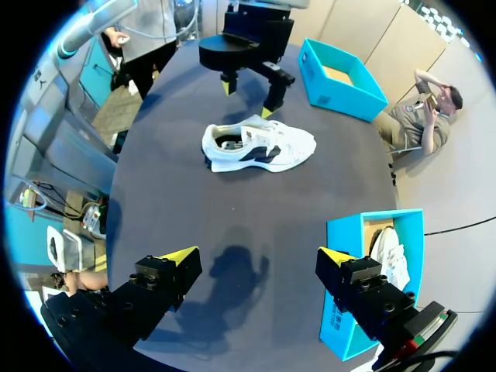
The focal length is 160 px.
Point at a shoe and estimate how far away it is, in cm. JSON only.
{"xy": [260, 145], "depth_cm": 34.0}
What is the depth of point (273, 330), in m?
0.310
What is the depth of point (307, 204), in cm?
41.1
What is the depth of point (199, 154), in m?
0.415
